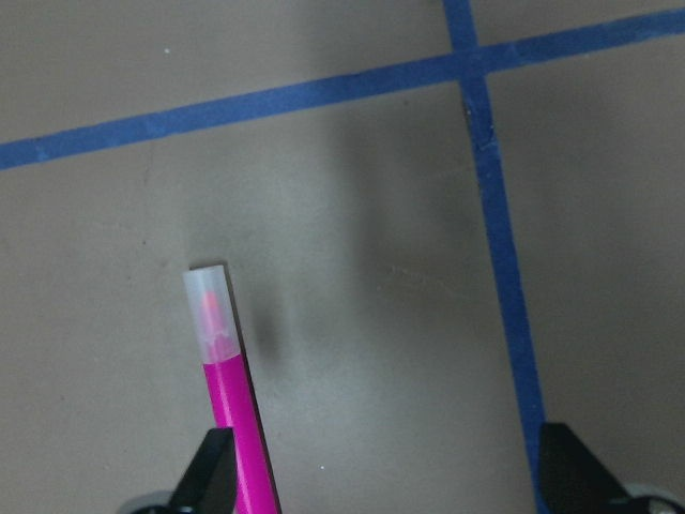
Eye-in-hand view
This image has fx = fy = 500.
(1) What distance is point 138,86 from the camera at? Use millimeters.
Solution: 192mm
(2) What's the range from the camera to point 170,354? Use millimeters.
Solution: 201mm
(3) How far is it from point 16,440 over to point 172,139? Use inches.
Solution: 6in
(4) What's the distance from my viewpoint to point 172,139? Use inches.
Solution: 8in
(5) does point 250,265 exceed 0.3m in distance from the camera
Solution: no
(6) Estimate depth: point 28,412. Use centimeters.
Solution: 20cm
